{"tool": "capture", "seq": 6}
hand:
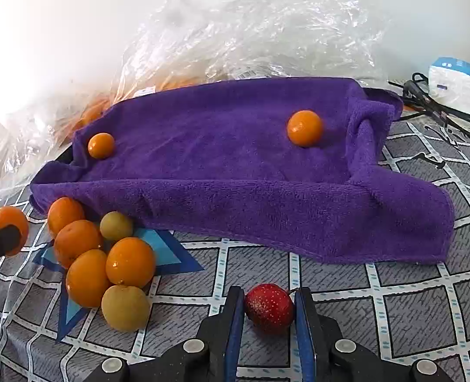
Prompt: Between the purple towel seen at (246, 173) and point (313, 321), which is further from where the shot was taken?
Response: the purple towel seen at (246, 173)

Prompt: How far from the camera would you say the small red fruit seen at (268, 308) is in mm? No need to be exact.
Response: around 102 millimetres

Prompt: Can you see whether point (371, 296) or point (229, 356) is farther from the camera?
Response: point (371, 296)

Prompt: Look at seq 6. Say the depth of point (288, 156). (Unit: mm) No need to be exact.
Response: around 214 millimetres

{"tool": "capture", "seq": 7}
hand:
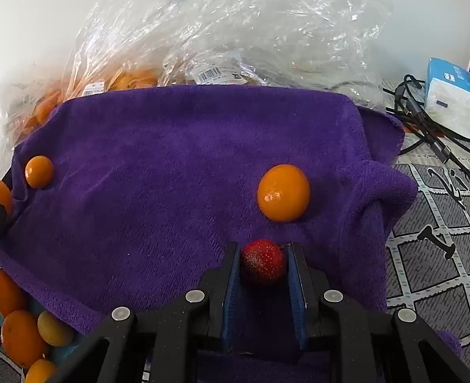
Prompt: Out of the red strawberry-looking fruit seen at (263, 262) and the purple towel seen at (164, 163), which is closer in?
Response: the red strawberry-looking fruit

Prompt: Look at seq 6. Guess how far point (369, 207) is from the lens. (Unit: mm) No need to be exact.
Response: around 123 millimetres

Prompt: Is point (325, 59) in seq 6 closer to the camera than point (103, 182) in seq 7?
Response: no

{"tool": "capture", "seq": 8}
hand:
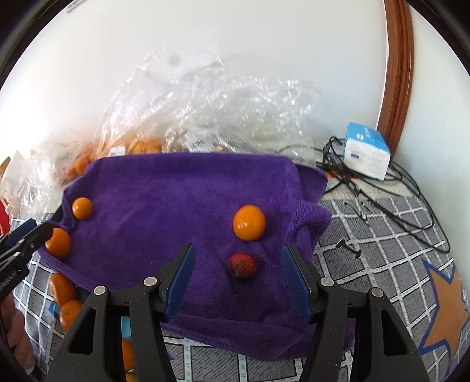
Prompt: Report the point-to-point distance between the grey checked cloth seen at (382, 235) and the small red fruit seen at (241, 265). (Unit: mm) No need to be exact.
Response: around 180 millimetres

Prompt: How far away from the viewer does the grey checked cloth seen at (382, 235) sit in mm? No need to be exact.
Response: around 170 millimetres

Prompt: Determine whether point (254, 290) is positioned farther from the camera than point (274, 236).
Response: no

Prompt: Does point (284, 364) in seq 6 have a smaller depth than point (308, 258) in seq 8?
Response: yes

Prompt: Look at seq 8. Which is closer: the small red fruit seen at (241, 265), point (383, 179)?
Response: the small red fruit seen at (241, 265)

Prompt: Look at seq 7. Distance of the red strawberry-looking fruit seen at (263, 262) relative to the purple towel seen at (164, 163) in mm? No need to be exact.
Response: around 121 millimetres

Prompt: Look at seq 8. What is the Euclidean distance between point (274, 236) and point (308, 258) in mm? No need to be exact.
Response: around 52 millimetres

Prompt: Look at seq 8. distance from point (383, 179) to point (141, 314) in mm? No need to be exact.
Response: around 364 millimetres

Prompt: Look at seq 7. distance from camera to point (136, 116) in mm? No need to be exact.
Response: around 231 millimetres

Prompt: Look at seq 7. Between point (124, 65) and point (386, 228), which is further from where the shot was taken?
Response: point (124, 65)

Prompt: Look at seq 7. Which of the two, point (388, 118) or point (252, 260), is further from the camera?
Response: point (388, 118)

